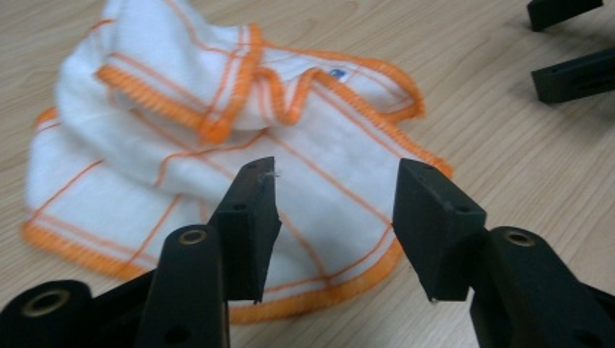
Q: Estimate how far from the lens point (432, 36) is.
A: 231mm from the camera.
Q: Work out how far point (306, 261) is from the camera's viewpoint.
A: That's 140mm.
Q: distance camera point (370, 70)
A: 168mm.
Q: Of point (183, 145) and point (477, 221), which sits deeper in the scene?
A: Point (183, 145) is further.
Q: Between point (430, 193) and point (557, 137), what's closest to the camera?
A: The nearer one is point (430, 193).
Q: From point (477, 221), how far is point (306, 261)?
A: Close to 84mm.
